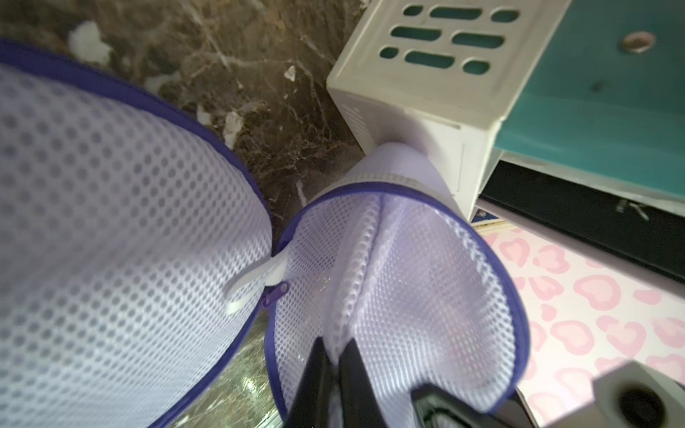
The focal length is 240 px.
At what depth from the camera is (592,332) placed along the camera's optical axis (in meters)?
0.53

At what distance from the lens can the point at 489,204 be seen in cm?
17.1

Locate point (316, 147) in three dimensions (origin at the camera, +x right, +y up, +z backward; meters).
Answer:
(-0.011, 0.039, -0.153)

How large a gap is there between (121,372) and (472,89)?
0.17m

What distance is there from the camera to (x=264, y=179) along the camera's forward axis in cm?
13.1

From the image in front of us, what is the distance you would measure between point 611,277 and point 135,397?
0.80 metres

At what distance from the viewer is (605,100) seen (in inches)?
3.27

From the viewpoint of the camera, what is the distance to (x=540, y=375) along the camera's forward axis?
57.3 cm

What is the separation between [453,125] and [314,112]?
7.5 centimetres

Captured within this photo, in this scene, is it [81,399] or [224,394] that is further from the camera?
[224,394]

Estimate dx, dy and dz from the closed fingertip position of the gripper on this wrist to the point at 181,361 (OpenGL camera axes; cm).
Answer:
(-6.7, -1.0, -0.9)

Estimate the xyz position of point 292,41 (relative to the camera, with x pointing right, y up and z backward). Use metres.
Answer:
(-0.019, 0.074, -0.110)

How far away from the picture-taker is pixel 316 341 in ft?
0.29

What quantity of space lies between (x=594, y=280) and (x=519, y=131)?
684 mm

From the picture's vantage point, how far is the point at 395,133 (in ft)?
0.45

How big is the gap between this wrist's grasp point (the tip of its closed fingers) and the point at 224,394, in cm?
15.9

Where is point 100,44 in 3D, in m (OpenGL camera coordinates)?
(-0.065, 0.044, -0.066)

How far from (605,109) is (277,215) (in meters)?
0.15

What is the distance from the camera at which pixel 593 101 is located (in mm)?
85

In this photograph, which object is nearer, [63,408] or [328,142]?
[63,408]

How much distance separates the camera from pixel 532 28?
0.317 ft

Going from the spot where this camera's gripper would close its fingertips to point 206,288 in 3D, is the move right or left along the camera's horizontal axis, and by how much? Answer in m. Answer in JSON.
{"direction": "left", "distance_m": 0.051}

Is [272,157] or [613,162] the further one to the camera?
[272,157]

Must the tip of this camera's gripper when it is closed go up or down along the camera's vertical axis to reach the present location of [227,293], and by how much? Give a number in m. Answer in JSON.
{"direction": "up", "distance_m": 0.017}

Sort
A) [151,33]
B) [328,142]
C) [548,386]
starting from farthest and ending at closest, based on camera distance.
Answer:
[548,386] > [328,142] > [151,33]

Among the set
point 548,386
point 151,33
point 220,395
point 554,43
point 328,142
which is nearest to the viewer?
point 151,33
